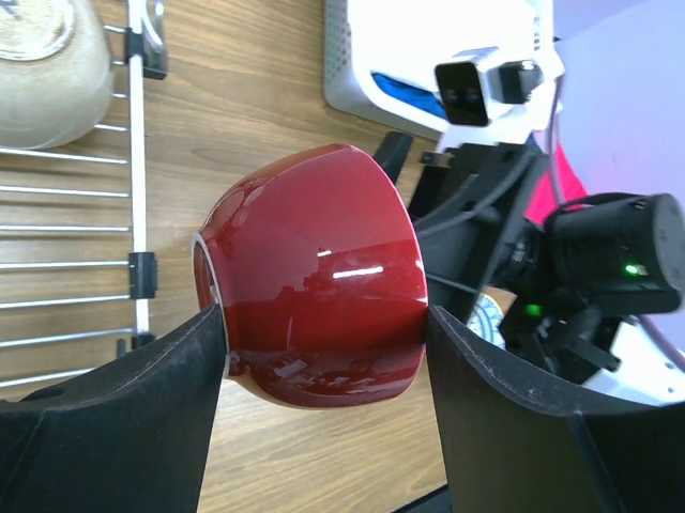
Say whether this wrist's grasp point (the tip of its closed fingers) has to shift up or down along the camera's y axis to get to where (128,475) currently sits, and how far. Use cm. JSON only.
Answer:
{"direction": "down", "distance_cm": 2.2}

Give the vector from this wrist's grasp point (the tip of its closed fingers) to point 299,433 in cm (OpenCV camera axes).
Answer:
(-4.0, 15.5, 27.3)

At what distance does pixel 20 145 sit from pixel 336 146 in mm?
211

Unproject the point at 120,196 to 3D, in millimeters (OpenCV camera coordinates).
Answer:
(-177, -52, 328)

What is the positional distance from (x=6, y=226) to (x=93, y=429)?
293 mm

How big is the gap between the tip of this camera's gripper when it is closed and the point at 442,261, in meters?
0.084

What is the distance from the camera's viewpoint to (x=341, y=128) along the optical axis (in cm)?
47.0

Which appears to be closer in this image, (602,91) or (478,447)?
(478,447)

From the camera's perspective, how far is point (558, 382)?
0.264 feet

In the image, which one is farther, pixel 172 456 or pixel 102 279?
pixel 102 279

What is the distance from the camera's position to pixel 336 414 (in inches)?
17.84

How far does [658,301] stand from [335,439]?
1.086ft

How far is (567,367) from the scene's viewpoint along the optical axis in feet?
0.956

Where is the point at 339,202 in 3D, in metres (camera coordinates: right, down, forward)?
(-0.002, -0.020, 0.144)

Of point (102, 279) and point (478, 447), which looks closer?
point (478, 447)

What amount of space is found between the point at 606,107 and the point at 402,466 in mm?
730

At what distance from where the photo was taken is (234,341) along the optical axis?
5.64 inches

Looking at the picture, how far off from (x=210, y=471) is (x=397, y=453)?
0.235m

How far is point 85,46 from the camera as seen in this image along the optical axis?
0.228 meters

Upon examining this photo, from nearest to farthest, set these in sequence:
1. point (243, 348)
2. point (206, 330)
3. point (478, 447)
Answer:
point (478, 447) → point (206, 330) → point (243, 348)

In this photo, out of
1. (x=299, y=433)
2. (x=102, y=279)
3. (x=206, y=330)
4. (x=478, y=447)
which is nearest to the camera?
(x=478, y=447)

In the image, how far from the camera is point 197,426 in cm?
11.4

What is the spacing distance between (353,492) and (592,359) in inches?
12.05

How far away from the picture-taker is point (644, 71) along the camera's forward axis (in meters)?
0.723

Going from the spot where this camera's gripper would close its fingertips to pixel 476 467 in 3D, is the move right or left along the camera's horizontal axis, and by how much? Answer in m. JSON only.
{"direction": "right", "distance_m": 0.035}

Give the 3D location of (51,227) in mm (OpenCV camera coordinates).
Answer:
(-212, -25, 299)

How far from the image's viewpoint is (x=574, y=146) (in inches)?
32.19
